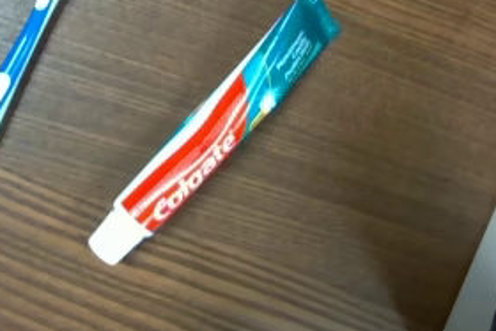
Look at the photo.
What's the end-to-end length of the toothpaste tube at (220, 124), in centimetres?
Approximately 14.3 centimetres.
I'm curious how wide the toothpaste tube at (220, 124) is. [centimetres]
Approximately 2.3 centimetres.
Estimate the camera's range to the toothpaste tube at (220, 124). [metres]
Approximately 0.237 metres.
